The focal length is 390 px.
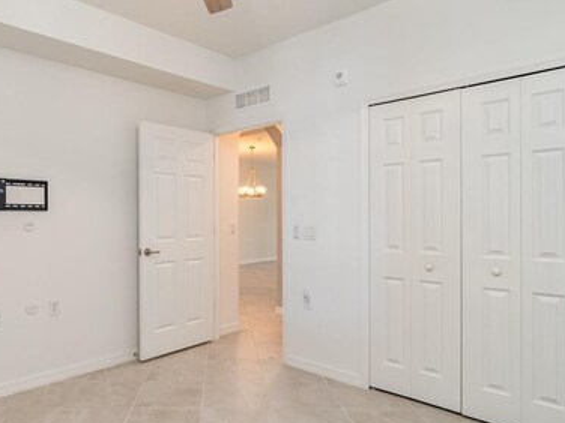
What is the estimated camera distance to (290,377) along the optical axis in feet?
10.5

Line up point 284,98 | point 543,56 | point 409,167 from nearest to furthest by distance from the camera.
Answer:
point 543,56, point 409,167, point 284,98

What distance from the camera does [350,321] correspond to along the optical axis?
10.3 feet

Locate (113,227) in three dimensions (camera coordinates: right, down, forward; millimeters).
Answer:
(-1524, 142, 3317)

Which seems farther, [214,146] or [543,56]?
[214,146]

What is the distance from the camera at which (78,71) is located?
3080mm

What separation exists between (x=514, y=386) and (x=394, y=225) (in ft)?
3.86

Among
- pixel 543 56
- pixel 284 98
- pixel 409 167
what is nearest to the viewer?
pixel 543 56

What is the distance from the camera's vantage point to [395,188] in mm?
3007

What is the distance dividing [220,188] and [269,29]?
1.63m

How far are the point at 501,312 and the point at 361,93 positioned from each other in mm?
1747

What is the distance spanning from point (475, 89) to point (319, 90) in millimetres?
1121

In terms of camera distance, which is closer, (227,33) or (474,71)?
(474,71)

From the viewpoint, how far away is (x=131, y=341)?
11.2 ft

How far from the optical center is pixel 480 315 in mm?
2682

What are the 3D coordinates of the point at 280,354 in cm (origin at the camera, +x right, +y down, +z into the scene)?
(-5, 135, 370)

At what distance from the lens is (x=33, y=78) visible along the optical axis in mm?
2794

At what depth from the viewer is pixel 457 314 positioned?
2.76 meters

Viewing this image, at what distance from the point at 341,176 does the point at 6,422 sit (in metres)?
2.89

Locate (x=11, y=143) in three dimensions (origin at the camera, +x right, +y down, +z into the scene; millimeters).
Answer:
(-2028, -513, 2659)

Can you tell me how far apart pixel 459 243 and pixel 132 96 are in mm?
2903

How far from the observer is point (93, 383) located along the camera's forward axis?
9.33 feet
